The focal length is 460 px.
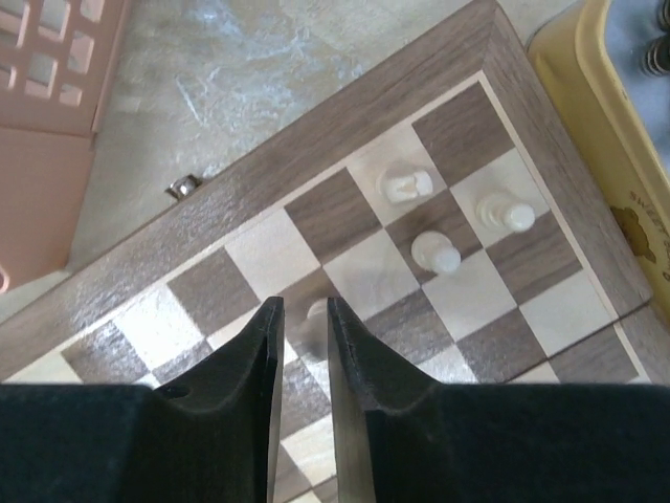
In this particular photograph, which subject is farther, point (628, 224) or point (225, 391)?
point (628, 224)

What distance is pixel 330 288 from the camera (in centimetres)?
19.5

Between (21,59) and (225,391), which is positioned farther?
(21,59)

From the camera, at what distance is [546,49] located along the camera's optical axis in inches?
7.14

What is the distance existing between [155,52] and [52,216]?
8.5 centimetres

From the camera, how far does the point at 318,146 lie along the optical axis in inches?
7.26

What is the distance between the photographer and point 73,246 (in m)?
0.213

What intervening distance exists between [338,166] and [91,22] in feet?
0.366

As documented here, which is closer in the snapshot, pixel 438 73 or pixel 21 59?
pixel 21 59

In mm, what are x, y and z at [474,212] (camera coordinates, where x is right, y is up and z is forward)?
(57, 16, 190)

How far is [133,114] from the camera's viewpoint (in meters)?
0.204

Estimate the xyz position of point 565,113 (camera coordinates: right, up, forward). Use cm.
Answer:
(9.2, 5.5, 18.7)

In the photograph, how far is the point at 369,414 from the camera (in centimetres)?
5.7

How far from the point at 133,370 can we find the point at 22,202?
8.5cm

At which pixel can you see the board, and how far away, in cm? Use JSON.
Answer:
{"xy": [203, 293], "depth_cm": 19.4}

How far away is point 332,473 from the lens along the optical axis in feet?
0.691

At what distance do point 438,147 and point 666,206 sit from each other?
0.082m

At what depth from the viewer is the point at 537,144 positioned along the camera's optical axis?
18.6cm
